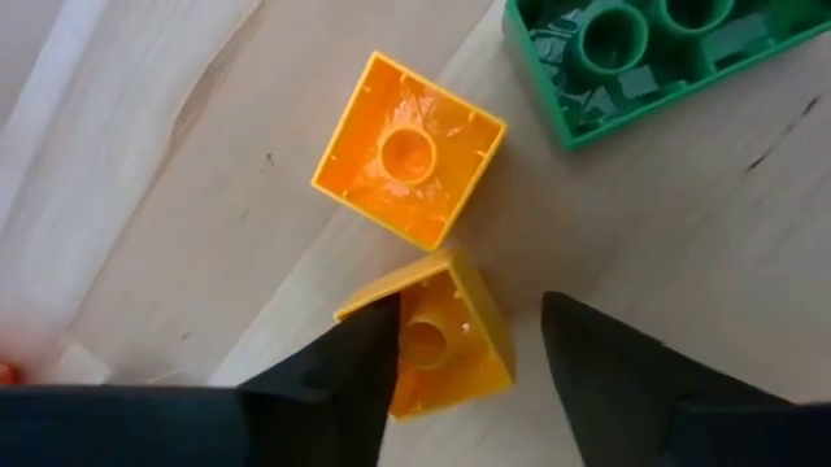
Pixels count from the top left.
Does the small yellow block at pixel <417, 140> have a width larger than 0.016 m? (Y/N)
Y

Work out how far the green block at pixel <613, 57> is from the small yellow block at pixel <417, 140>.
0.047 m

